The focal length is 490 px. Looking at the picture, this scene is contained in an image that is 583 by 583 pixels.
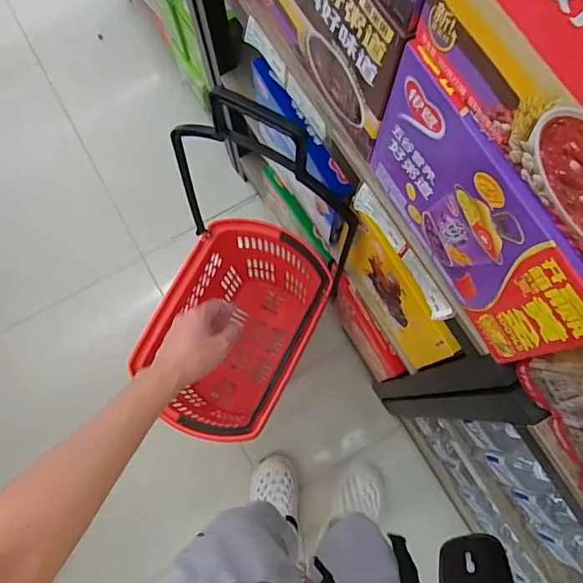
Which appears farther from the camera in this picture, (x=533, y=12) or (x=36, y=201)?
(x=36, y=201)

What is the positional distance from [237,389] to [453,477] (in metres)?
0.623

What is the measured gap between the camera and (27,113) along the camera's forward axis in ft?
6.248

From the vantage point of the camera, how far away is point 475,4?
0.318m

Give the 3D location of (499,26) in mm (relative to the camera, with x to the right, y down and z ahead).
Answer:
(131, -167, 308)

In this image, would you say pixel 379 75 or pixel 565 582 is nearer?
pixel 379 75

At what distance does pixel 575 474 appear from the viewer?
51.1 cm

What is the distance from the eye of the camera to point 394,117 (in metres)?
0.481

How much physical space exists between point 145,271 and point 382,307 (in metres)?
1.077

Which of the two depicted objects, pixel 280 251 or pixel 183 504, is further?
pixel 183 504

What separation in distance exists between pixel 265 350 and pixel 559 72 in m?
1.227

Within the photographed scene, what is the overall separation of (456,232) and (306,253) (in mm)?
689

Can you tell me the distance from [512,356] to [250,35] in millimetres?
545

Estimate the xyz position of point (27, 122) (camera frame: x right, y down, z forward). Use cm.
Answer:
(-103.3, -66.3, 191.3)

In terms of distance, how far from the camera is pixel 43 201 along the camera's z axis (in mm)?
1737

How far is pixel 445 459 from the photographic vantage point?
113.7 centimetres

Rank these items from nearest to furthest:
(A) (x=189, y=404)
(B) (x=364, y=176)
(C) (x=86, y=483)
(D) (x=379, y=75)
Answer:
(C) (x=86, y=483)
(D) (x=379, y=75)
(B) (x=364, y=176)
(A) (x=189, y=404)

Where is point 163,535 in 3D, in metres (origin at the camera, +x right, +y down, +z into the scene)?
(-0.394, 0.750, 1.498)

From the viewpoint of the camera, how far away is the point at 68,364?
170.8 centimetres

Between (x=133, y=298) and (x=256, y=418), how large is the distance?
885mm

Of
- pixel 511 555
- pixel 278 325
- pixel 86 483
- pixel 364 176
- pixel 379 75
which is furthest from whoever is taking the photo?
pixel 278 325

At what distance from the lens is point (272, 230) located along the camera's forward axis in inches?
45.83

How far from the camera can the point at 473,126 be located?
37.7 centimetres
